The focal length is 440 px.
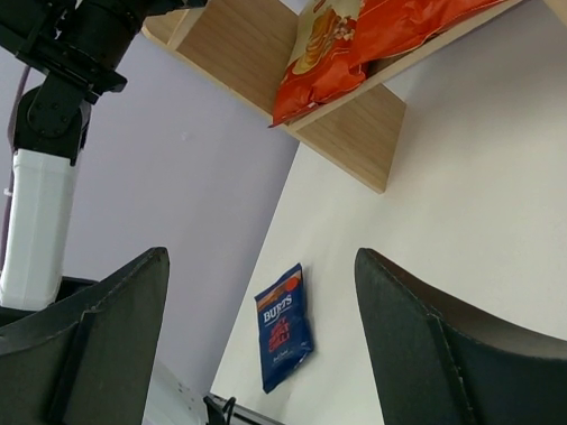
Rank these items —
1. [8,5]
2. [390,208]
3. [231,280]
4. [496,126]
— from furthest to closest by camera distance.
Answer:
[231,280] → [390,208] → [496,126] → [8,5]

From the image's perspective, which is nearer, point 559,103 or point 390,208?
point 559,103

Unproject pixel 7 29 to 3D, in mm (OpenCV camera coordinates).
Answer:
(-240, -159, 365)

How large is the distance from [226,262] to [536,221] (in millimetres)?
694

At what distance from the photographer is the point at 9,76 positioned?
0.854 metres

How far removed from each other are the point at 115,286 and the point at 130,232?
34.68 inches

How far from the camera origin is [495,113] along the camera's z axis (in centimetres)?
63.9

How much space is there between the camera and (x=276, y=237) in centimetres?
102.3

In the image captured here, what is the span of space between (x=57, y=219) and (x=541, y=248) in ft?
1.687

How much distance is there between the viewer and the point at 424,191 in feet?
2.245

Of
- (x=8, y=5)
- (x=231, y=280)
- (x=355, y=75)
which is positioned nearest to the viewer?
(x=8, y=5)

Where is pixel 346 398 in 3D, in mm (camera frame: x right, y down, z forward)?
(86, 257, 613)

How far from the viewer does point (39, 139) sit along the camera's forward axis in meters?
0.399

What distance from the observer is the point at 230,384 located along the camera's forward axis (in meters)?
0.877

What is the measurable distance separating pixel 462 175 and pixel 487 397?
621 mm

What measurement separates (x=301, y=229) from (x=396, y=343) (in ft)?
2.748

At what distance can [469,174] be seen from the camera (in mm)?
627

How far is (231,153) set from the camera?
110.4 centimetres

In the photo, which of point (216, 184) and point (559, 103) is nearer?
point (559, 103)

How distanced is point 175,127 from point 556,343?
3.382 feet

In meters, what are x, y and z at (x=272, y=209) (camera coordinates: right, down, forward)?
(-0.030, -0.009, 1.144)

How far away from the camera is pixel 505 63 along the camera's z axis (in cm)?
67.1

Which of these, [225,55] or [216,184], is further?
[216,184]
